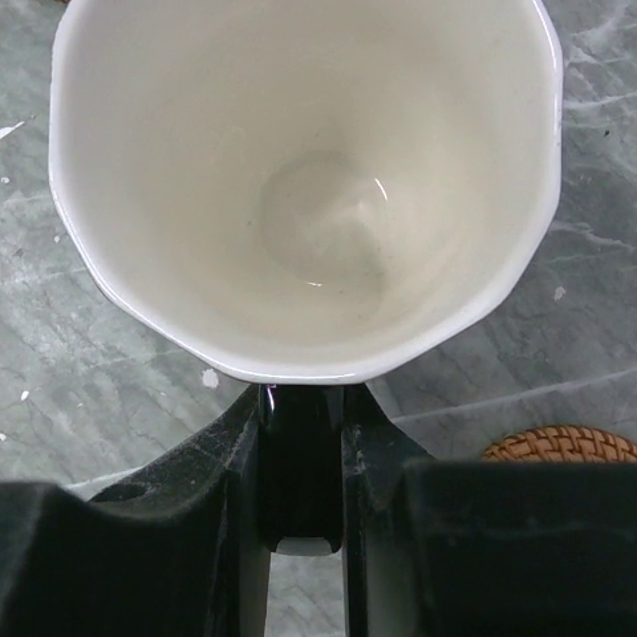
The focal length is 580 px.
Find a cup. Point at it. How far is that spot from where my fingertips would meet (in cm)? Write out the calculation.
Where the fingertips would meet: pixel (311, 388), depth ≈ 14.9 cm
Cup: pixel (305, 179), depth ≈ 16.1 cm
Ahead = object depth - fingertip depth = 16.1 - 14.9 = 1.2 cm
Right of the fingertips ≈ -0.2 cm
Down from the fingertips ≈ -5.7 cm
Straight-line distance = sqrt(ahead^2 + right^2 + down^2) = sqrt(1.2^2 + (-0.2)^2 + (-5.7)^2) = 5.8 cm
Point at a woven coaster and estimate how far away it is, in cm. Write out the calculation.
Pixel: (564, 443)
Edge pixels: (494, 444), (635, 444)
Span in the image = 635 - 494 = 141 px
Actual span ≈ 5.1 cm
Depth = focal length * actual span / span in the image = 580 * 5.1 / 141 = 21.0 cm
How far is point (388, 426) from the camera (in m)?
0.103
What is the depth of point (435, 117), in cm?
13.2
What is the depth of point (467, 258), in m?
0.124
